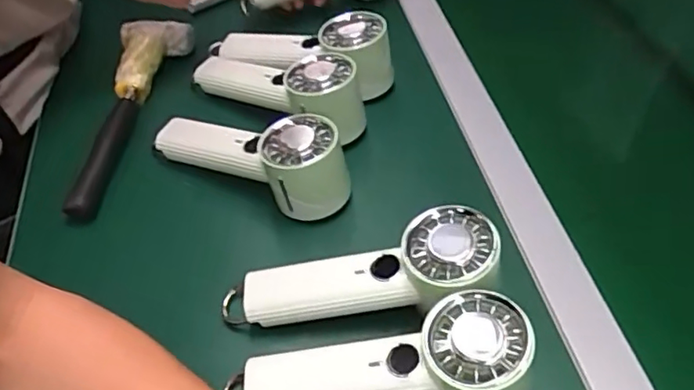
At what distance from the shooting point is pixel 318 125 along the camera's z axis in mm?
468

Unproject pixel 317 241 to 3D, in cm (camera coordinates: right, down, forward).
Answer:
(-2.4, 3.8, 48.4)

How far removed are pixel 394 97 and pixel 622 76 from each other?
25.00 inches

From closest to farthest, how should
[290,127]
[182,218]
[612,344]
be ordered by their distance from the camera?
[612,344] → [290,127] → [182,218]

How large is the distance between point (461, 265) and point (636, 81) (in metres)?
0.82

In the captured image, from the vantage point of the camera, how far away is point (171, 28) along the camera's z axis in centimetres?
61.6

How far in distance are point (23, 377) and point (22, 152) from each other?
30.8 cm

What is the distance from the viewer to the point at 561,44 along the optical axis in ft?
3.40

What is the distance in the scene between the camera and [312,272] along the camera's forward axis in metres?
0.42

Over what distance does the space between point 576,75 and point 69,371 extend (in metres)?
0.97

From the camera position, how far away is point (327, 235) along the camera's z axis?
1.580 ft

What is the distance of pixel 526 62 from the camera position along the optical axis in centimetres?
106.8

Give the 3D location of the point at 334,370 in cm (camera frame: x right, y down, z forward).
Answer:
(-0.7, 10.8, 36.2)

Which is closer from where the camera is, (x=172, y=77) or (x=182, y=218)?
(x=182, y=218)

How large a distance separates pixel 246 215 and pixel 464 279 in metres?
0.21

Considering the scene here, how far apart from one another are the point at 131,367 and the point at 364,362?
137mm

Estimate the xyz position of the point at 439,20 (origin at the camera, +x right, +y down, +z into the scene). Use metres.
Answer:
(0.103, -0.194, 0.656)

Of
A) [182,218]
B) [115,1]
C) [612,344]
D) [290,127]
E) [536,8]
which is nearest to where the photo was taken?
[612,344]

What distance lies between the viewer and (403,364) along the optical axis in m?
0.35

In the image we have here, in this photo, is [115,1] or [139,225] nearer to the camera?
[139,225]

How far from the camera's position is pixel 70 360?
13.54 inches

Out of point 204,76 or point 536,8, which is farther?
point 536,8

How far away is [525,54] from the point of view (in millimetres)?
1061
